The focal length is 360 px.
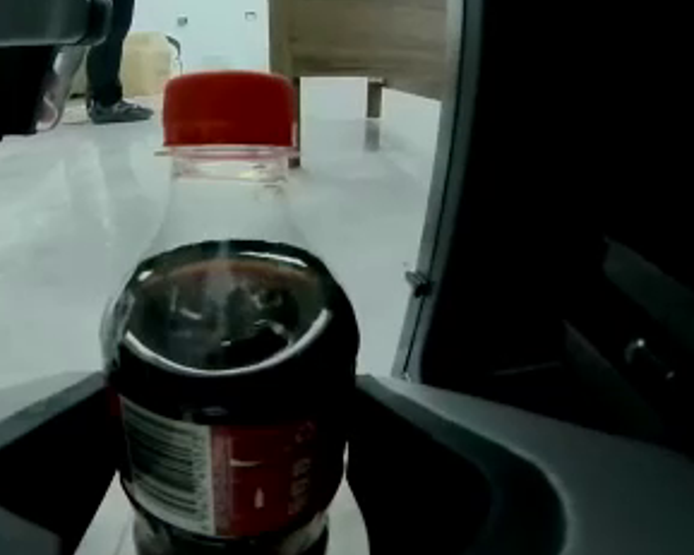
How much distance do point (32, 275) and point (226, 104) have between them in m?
0.426

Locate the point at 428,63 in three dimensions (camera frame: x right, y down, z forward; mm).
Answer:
(194, -438, 700)

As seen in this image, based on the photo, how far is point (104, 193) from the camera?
0.582 metres

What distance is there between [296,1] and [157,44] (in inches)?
141.70

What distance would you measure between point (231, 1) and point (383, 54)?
19.615 ft

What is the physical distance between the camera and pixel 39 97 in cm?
12.2

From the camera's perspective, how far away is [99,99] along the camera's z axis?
1.328 meters

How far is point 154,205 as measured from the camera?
1.799ft

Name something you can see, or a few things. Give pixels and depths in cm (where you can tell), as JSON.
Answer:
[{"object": "soda bottle", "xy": [222, 416], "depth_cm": 7.9}, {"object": "black fridge", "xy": [673, 68]}]

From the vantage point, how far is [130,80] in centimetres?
276.3

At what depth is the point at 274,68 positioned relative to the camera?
2.104ft

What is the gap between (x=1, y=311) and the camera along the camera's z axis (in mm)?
269

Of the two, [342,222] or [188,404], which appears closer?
[188,404]

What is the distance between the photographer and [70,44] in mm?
91

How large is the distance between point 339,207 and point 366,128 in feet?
2.642

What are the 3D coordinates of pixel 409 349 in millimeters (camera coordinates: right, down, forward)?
(36, 42, 220)

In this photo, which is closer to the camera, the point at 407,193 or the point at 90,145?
the point at 407,193

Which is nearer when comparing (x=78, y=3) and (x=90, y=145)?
(x=78, y=3)
